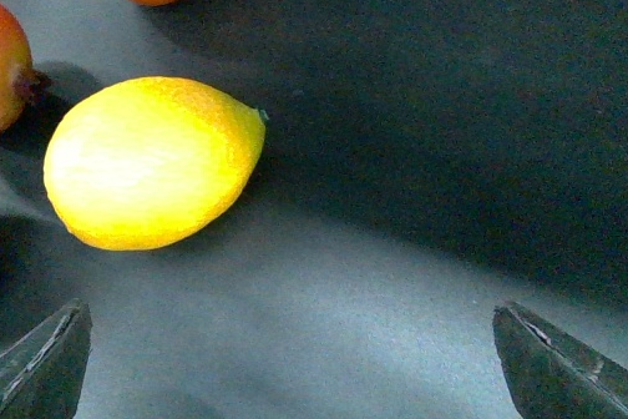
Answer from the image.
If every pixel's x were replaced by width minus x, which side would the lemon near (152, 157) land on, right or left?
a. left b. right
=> b.
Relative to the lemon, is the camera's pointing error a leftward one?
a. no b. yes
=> a.
